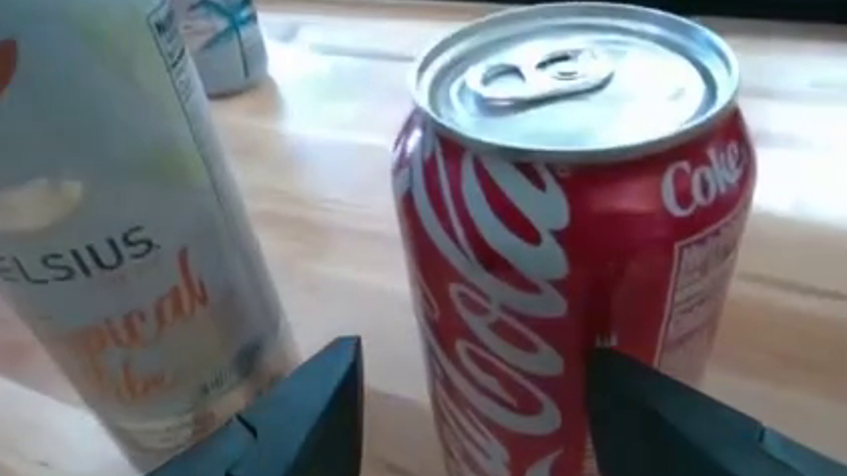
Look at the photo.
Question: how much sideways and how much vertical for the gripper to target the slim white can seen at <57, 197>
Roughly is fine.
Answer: Left 8cm, up 2cm

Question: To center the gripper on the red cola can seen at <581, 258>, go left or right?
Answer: Right

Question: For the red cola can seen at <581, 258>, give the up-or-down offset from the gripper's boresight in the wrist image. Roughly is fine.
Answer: Up 2cm

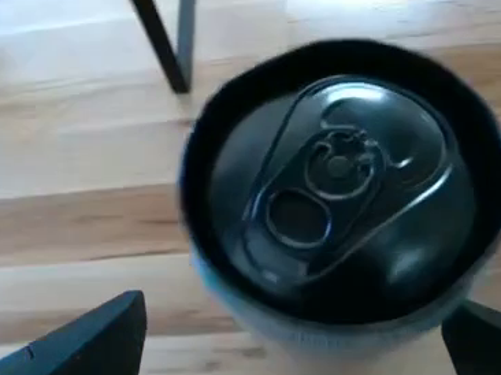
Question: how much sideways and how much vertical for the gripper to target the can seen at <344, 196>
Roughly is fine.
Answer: Right 1cm, up 3cm

